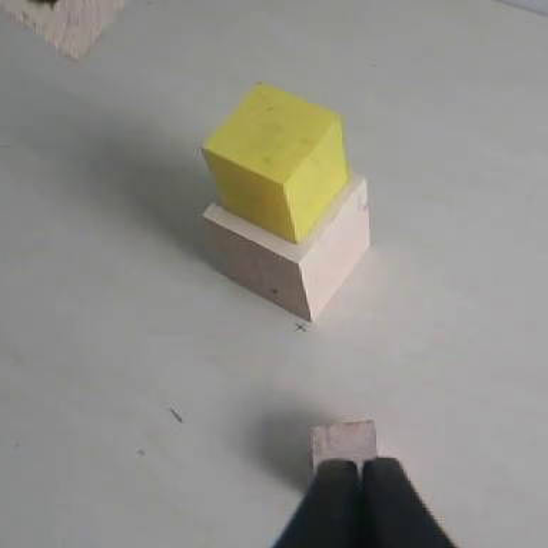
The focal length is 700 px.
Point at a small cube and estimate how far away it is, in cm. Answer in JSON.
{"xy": [344, 439], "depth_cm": 42.5}
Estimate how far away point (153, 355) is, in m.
0.508
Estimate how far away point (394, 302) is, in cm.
51.6
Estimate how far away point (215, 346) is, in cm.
50.8
